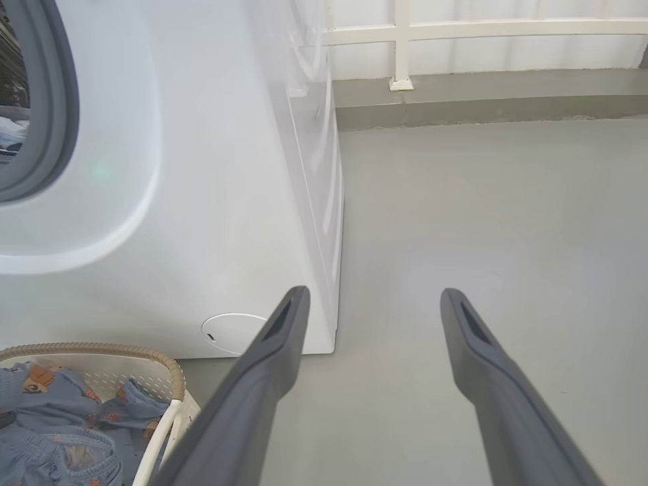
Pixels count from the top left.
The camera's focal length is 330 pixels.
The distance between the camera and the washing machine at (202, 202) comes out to 28.8 cm.
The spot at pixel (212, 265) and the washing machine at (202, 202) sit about 8.2 cm from each other.
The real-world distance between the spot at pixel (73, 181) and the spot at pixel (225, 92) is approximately 18.2 cm.
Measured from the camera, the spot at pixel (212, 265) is 34.6 cm away.
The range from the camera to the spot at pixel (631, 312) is 44.1 cm.
